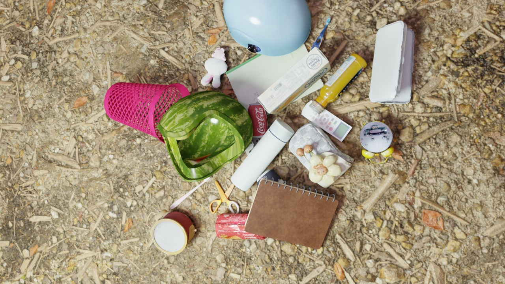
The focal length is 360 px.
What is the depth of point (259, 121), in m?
1.031
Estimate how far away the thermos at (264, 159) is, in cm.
104.4
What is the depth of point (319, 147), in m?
0.925
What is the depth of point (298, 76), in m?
0.972
